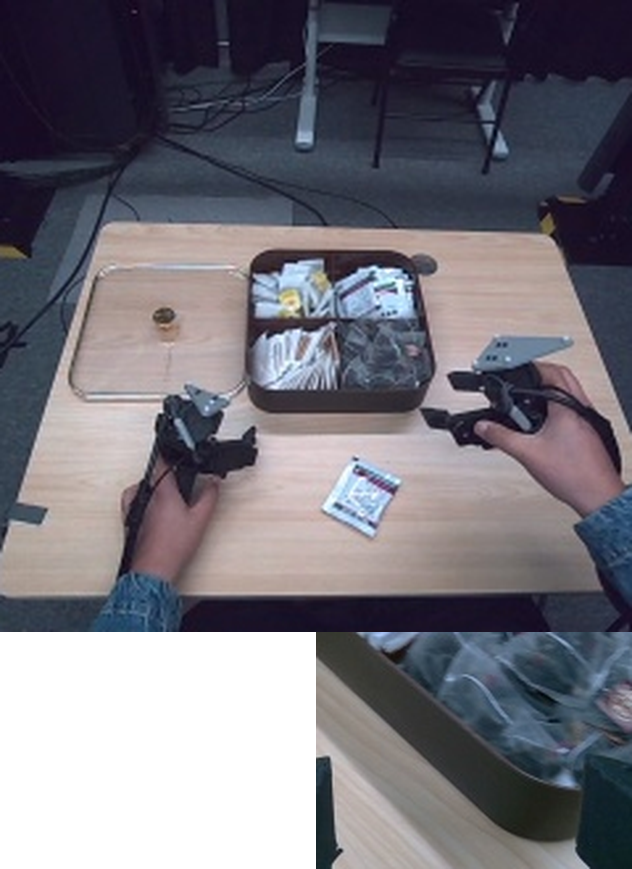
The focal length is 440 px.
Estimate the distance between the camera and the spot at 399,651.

225 mm.

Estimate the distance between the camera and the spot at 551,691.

217 mm.

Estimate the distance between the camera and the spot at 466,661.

221 mm.

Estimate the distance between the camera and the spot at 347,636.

222 mm.

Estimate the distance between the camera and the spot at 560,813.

199 mm.

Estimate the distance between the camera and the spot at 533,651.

220 mm.

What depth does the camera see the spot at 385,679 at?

220 mm.

